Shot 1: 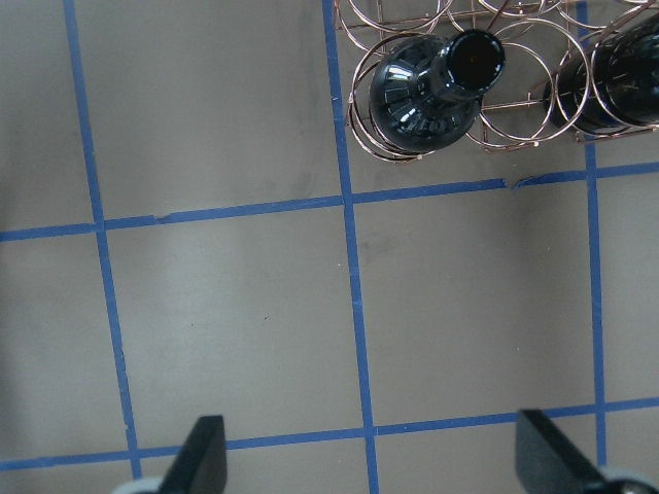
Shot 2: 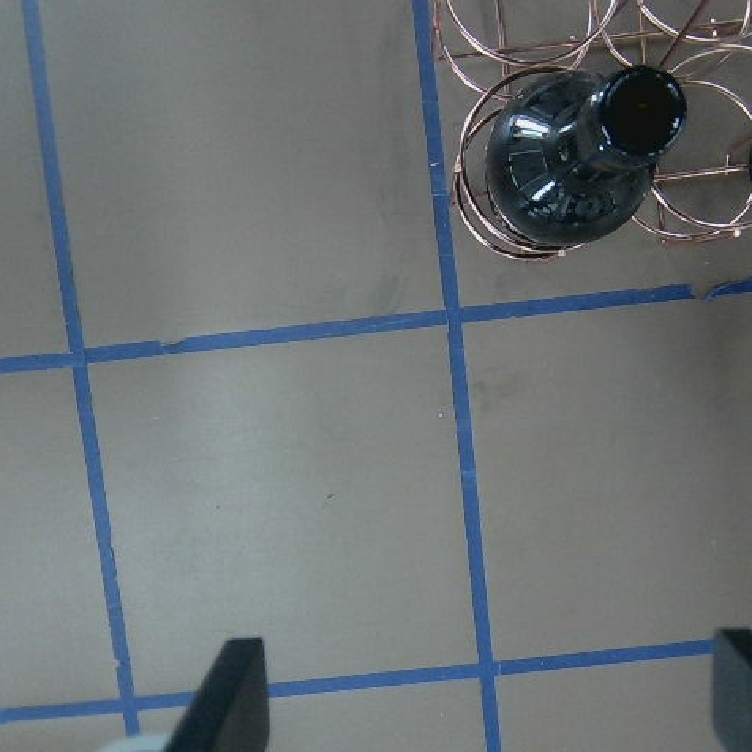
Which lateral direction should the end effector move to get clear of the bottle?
left
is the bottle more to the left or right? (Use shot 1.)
right
